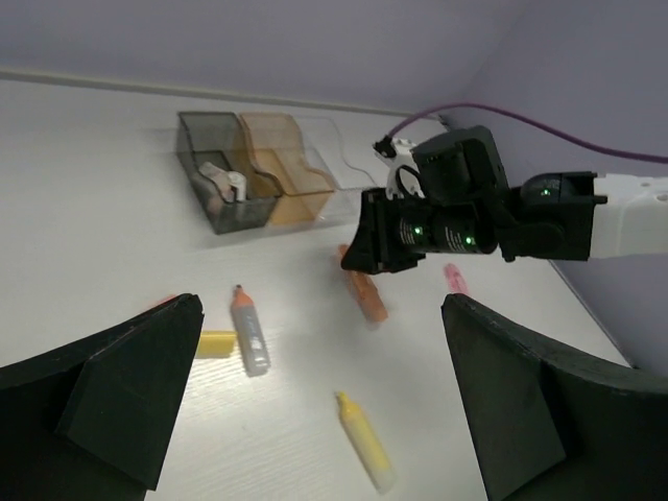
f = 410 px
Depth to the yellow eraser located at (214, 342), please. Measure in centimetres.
about 40.6 cm
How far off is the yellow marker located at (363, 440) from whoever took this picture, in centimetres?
about 41.7 cm
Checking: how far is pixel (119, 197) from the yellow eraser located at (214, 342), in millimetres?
about 217 mm
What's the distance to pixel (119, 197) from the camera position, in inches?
about 18.8 in
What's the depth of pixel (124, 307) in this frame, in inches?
about 15.9 in
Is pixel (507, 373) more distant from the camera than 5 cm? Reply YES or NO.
YES
